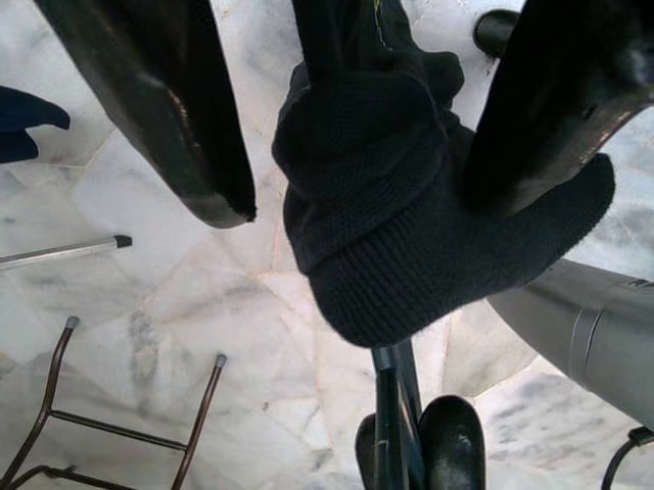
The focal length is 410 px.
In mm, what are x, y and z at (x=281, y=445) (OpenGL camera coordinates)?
(-134, -556, -1168)

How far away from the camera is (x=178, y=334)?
0.996m

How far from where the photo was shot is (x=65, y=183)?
2.858ft

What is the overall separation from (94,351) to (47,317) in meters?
0.139

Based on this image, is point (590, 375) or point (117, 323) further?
point (117, 323)

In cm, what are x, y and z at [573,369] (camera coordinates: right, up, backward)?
(16.6, -7.9, -27.4)

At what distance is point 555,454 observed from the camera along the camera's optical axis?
103.4 centimetres

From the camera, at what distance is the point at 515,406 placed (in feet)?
3.244

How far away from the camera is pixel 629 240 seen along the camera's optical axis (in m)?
0.801

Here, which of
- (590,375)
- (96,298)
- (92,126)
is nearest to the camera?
(590,375)

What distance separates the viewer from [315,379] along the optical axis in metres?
1.048

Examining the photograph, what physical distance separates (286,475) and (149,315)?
2.134 ft

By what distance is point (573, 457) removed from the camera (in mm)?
1033

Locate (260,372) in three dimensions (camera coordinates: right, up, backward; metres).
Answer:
(-0.175, -0.309, -1.049)

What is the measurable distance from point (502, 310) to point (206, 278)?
725mm

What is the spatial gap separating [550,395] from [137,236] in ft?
3.368

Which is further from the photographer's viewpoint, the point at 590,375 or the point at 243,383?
the point at 243,383

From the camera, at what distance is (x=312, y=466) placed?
119.6 cm

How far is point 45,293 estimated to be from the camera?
0.980m

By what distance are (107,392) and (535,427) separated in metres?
1.120

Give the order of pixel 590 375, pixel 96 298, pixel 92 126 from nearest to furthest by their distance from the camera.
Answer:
pixel 590 375 → pixel 92 126 → pixel 96 298

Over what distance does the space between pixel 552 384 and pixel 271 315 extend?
68.0 cm

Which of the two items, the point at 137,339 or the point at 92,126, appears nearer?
the point at 92,126
